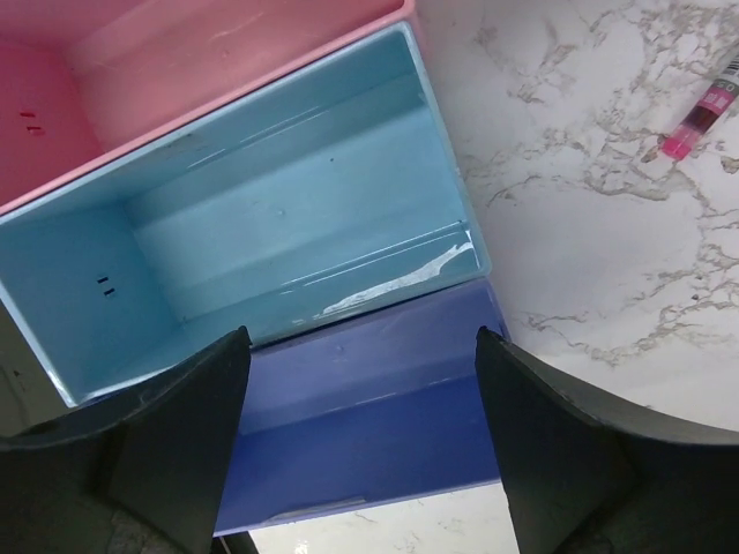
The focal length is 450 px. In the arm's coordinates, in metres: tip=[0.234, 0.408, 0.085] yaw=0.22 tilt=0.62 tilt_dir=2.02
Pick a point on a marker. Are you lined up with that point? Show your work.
Marker: at (709, 103)
Where the gripper would land, going straight down: (386, 283)
Gap right in the image ≈ 0.122 m
Gap up in the image ≈ 0.077 m
Image right, in the arm's axes = (cos(yaw), sin(yaw)) = (cos(0.22), sin(0.22)) = (0.976, 0.218)
Image up, in the arm's axes = (-sin(yaw), cos(yaw)) = (-0.218, 0.976)
Move = gap right × image right + gap up × image up = 0.122 × (0.976, 0.218) + 0.077 × (-0.218, 0.976) = (0.102, 0.102) m
Goal = tip + move = (0.234, 0.408) + (0.102, 0.102) = (0.336, 0.510) m
Length of the move = √(0.102² + 0.102²) = 0.144 m
Lined up (within 0.02 m)? 0.144 ≥ 0.02, so no
